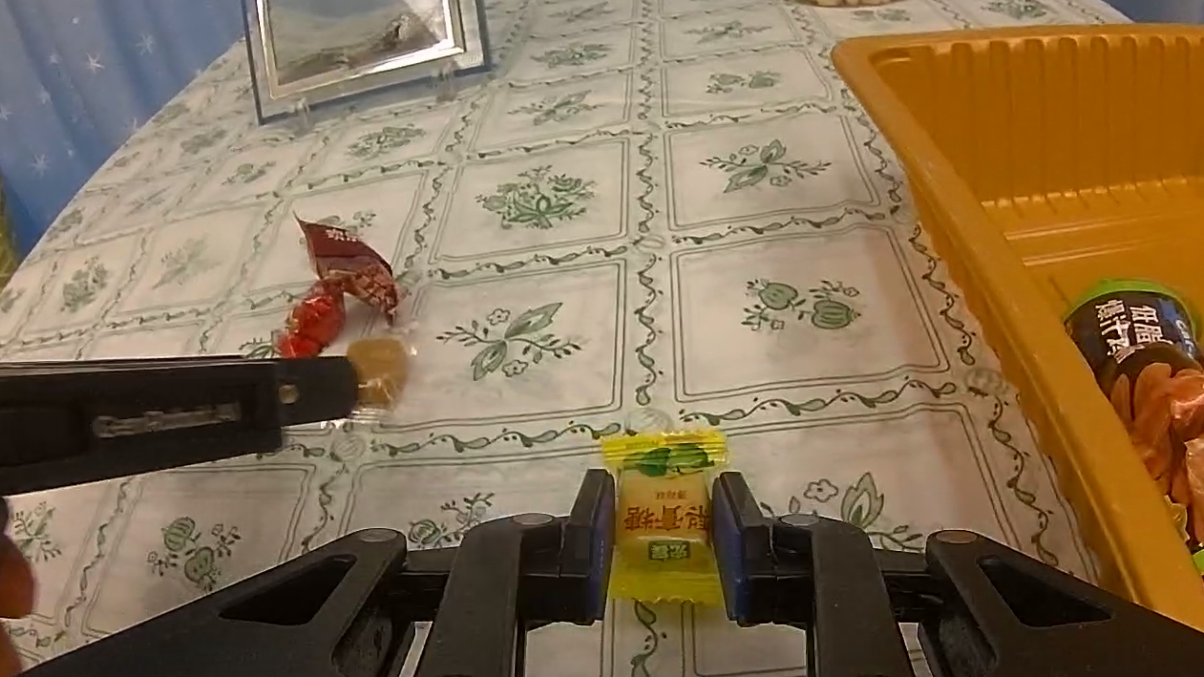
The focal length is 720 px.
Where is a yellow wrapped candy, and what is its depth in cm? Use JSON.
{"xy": [665, 522], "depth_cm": 13.4}
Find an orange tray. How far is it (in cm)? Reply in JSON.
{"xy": [1028, 107], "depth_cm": 23.8}
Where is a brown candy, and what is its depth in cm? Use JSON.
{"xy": [379, 370], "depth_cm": 22.3}
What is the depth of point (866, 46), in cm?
23.3
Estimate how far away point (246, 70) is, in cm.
55.8
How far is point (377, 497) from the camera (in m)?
0.197
